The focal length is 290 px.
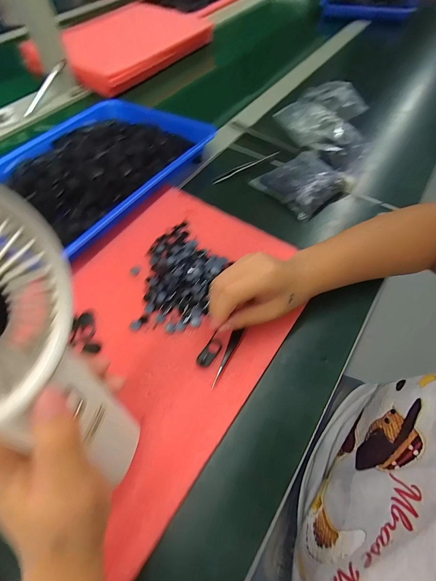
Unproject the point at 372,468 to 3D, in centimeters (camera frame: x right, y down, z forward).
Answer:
(14.1, 16.2, 26.3)

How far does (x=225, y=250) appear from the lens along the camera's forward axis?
34.8 centimetres

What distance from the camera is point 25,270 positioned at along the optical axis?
12.3 cm

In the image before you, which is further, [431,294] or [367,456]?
[431,294]

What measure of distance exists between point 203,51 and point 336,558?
972 millimetres

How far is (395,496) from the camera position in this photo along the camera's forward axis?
0.233m

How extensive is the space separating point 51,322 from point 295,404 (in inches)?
8.56

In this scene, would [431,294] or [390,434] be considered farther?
[431,294]

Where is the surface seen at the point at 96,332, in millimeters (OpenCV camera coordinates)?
(-124, 43, 293)

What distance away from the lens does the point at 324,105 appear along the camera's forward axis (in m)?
0.463

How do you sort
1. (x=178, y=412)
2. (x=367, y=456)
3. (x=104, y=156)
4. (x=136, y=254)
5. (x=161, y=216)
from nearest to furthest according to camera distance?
(x=178, y=412), (x=367, y=456), (x=136, y=254), (x=161, y=216), (x=104, y=156)

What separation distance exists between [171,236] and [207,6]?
1.061 meters

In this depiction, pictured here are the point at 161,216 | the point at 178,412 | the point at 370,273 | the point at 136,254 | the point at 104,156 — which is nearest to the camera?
the point at 178,412

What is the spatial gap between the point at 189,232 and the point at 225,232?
0.046 meters

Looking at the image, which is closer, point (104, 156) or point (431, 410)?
point (431, 410)

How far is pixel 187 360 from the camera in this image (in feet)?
0.897

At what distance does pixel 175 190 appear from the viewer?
1.345 feet

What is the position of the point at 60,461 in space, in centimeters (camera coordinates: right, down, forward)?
(-6.4, 7.0, 11.8)

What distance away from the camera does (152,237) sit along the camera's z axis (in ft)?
1.184

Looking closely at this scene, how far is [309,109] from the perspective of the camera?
47.2 centimetres

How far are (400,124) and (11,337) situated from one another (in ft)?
3.431

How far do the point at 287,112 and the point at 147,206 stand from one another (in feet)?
0.996

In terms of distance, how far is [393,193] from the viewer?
102.5 cm
